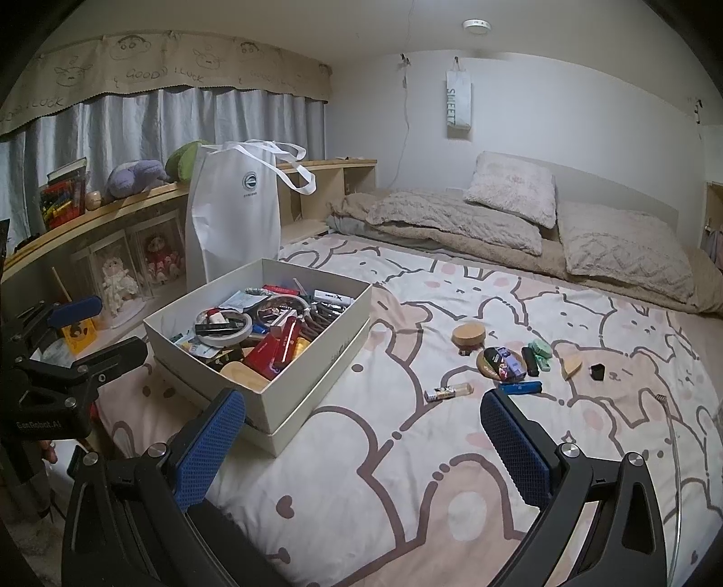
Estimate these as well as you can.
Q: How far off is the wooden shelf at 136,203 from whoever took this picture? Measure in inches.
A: 16.8 inches
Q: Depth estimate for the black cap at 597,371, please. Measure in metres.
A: 0.378 metres
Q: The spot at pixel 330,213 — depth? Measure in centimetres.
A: 121.1 centimetres
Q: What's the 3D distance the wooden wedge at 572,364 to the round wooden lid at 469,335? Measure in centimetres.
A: 22.0 centimetres
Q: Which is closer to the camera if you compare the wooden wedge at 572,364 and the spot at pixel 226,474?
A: The spot at pixel 226,474
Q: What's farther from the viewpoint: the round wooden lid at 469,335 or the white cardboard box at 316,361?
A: The round wooden lid
